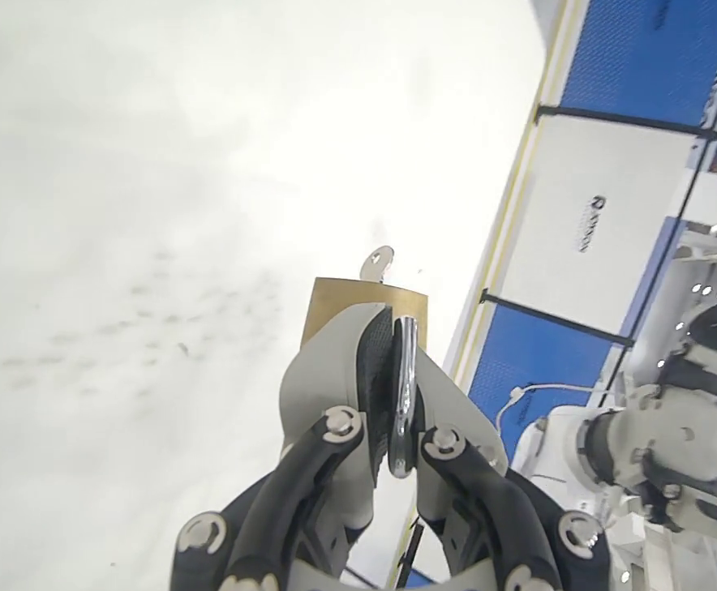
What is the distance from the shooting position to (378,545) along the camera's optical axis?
10.471ft

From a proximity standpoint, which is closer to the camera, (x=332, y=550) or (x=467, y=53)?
(x=332, y=550)

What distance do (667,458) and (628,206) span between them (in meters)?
3.167

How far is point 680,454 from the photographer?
0.670 feet

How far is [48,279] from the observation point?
0.160 metres

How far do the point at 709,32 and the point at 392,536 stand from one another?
4689mm

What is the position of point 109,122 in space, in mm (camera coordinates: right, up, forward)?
(-95, 66, 163)

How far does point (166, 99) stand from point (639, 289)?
3336mm

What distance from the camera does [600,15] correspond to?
2756 mm

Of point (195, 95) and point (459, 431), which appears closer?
point (459, 431)

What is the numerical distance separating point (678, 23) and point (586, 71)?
0.632 m

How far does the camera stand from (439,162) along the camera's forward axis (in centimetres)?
40.0

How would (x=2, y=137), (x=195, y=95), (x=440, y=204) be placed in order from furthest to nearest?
(x=440, y=204)
(x=195, y=95)
(x=2, y=137)

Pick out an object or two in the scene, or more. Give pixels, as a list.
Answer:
- silver key [378,263]
- small brass padlock [337,300]

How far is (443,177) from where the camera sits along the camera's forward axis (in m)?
0.420

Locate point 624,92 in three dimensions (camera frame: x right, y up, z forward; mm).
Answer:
(1898, 1473, 2690)

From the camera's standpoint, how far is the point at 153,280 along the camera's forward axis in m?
0.195

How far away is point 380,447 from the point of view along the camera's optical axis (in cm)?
10.7
